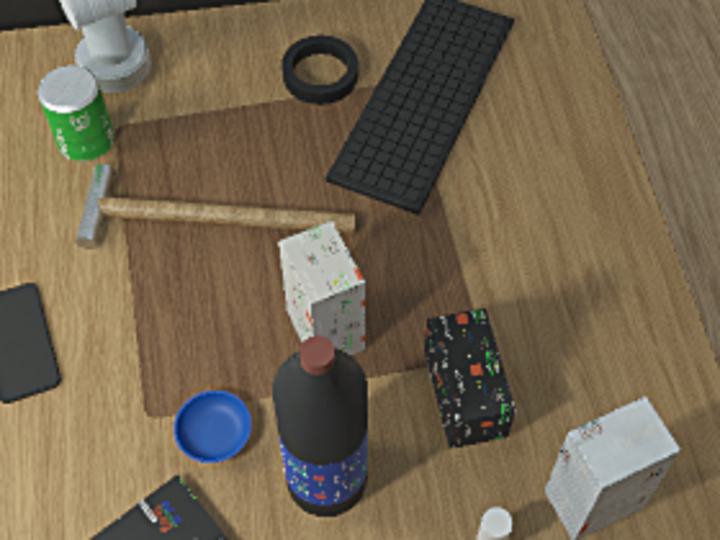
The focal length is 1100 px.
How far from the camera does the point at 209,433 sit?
4.073ft

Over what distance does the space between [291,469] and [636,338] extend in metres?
0.456

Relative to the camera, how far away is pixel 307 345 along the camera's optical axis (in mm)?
954

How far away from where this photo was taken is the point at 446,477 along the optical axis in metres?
1.219

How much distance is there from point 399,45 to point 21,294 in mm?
602

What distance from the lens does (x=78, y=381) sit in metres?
1.279

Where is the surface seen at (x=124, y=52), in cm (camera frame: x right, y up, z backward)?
(-31.2, 28.9, -146.6)

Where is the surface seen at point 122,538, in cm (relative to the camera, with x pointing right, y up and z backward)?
(-24.7, -27.9, -117.0)

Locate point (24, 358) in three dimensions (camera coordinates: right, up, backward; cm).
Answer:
(-38.4, -10.1, -128.5)

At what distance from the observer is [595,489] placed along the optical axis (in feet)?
3.465

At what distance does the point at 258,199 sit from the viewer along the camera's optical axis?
1405 millimetres

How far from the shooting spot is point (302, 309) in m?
1.213

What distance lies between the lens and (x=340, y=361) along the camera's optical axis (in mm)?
985

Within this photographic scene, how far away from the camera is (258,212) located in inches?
53.74
